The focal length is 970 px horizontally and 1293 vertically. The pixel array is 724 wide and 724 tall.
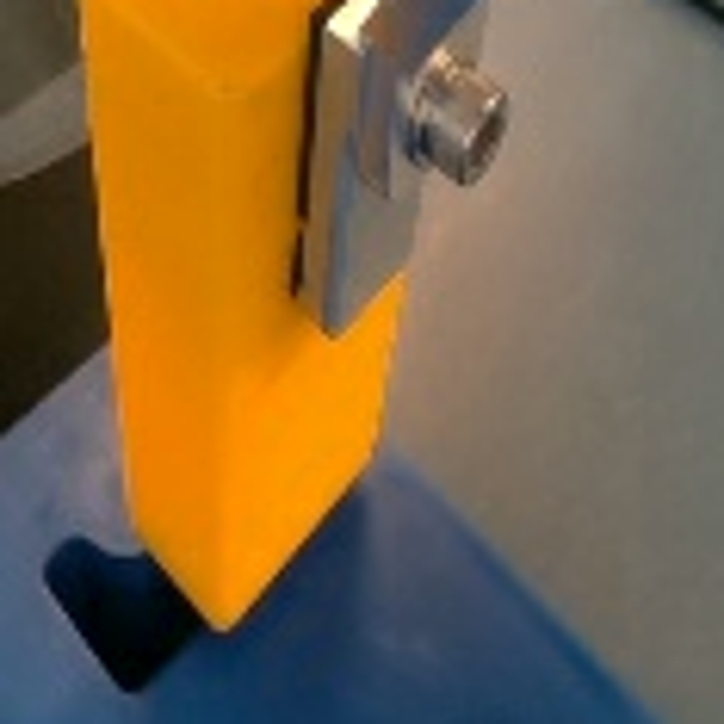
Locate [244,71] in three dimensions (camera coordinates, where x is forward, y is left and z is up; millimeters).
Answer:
(110, 13, 25)

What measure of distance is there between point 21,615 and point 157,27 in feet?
0.373

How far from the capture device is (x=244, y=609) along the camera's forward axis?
0.187 meters

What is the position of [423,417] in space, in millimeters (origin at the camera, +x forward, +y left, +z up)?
(288, -17, -12)

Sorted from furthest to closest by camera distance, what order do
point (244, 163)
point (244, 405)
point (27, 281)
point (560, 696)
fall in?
point (27, 281)
point (560, 696)
point (244, 405)
point (244, 163)

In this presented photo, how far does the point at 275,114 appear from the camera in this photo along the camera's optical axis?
0.377 feet

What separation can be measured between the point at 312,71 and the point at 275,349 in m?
0.037

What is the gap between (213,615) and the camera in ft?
0.602

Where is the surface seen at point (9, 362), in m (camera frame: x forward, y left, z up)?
(0.259, 0.098, 0.000)

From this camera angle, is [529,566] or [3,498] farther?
[529,566]

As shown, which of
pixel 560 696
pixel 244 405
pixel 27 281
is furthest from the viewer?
pixel 27 281

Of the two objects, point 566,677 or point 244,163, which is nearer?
point 244,163

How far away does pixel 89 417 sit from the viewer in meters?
0.215

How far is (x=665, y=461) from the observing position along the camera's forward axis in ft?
0.951

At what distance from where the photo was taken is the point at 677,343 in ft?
1.026

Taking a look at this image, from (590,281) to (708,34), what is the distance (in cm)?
11.7

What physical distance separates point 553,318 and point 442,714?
0.142m

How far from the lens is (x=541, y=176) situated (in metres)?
0.343

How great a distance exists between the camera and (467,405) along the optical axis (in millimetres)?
291

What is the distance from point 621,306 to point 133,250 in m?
0.214

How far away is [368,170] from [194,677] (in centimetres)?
10.2

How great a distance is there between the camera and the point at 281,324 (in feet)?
0.469
